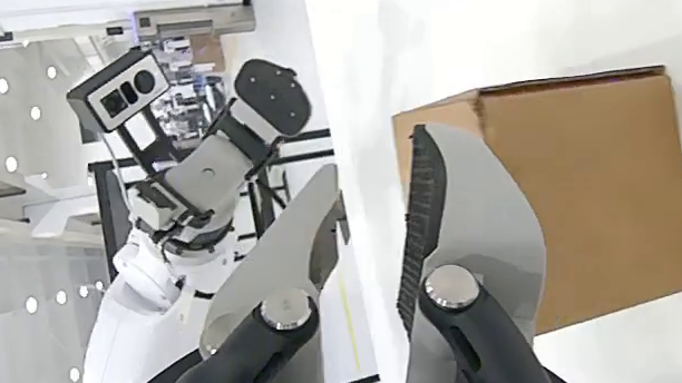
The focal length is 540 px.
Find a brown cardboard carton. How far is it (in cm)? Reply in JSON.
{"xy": [588, 147], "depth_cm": 18.2}
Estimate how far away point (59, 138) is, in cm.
547.4
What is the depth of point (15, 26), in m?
3.942
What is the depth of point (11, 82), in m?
5.290
